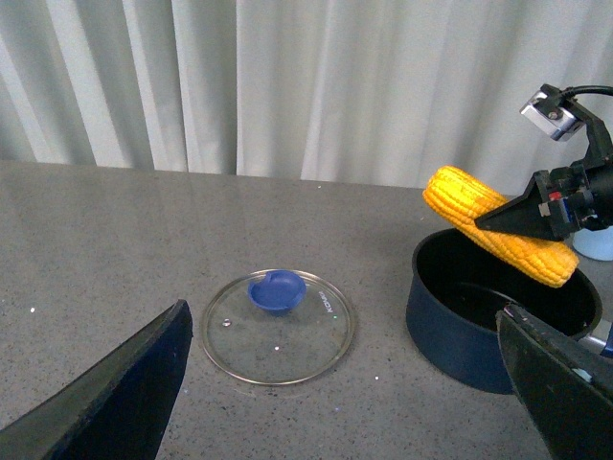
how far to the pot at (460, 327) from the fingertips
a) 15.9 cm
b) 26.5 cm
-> b
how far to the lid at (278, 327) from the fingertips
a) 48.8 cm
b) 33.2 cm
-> b
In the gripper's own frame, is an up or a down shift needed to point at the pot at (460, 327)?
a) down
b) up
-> a
